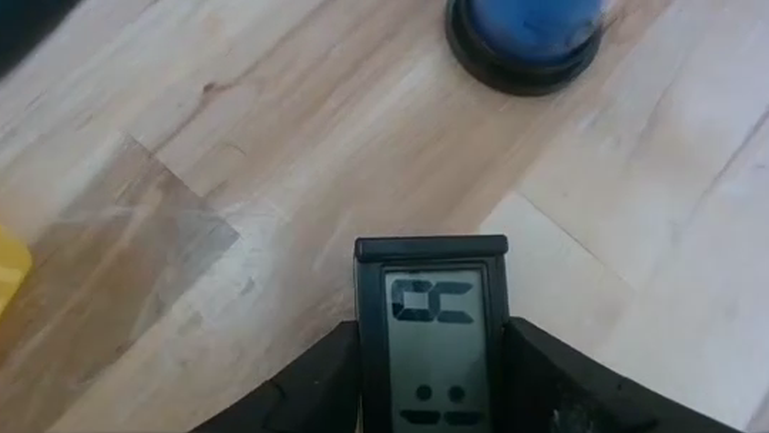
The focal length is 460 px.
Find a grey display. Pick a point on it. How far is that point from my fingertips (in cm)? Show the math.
Where the fingertips would meet: pixel (434, 338), depth ~ 11.0 cm
Grey display: pixel (435, 298), depth ~ 10.0 cm
Forward = object depth - fingertip depth = 10.0 - 11.0 = -1.0 cm
Right of the fingertips ~ -0.1 cm
Down from the fingertips ~ -1.0 cm
Straight-line distance = sqrt(forward**2 + right**2 + down**2) = sqrt((-1.0)**2 + (-0.1)**2 + (-1.0)**2) = 1.4 cm
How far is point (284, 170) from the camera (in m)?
0.122
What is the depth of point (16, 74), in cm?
11.9
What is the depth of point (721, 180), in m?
0.136
